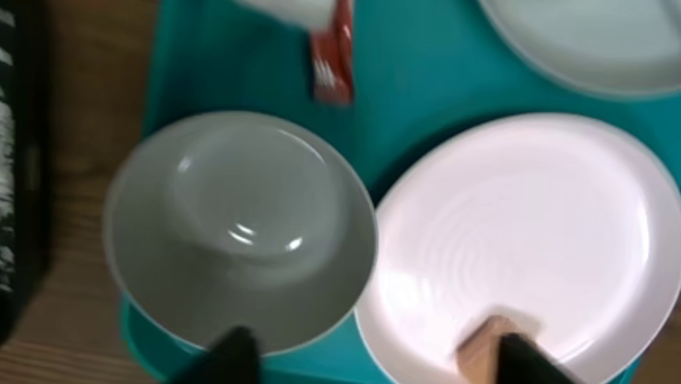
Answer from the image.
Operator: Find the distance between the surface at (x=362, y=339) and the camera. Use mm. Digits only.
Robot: 308
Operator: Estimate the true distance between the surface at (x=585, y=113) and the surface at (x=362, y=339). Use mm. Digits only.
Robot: 181
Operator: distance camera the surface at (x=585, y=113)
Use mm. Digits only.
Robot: 257
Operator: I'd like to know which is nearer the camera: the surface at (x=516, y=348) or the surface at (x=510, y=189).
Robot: surface at (x=516, y=348)
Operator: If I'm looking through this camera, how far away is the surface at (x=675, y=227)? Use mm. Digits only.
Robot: 266
